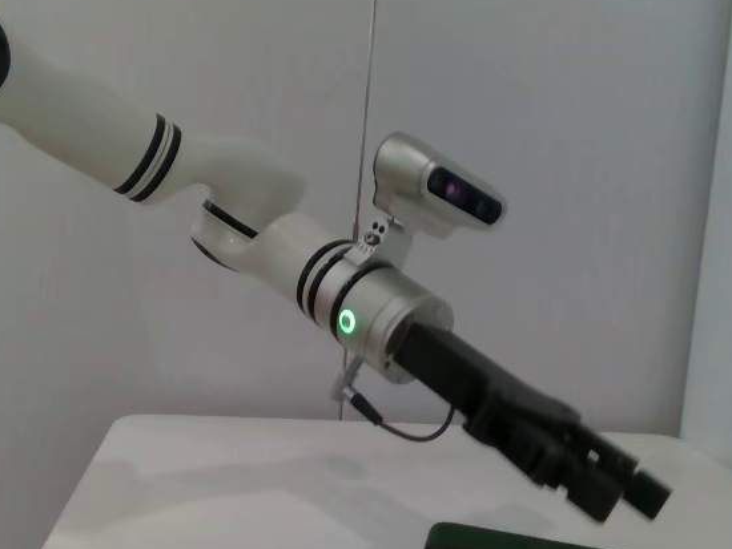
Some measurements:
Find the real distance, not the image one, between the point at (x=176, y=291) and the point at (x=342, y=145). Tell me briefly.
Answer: Best guess: 20.2 cm.
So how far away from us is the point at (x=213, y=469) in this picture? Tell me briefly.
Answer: Looks like 62.8 cm.
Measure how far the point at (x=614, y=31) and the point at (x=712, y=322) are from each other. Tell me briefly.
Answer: About 29.1 cm.
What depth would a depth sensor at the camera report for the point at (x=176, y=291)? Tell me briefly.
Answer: Maybe 73.7 cm.
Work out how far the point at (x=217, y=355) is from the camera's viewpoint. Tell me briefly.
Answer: The point at (x=217, y=355) sits about 75.2 cm away.
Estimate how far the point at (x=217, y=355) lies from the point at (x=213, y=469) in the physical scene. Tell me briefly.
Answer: About 14.7 cm.
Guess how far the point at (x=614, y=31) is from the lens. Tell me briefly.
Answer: I'd say 75.2 cm.
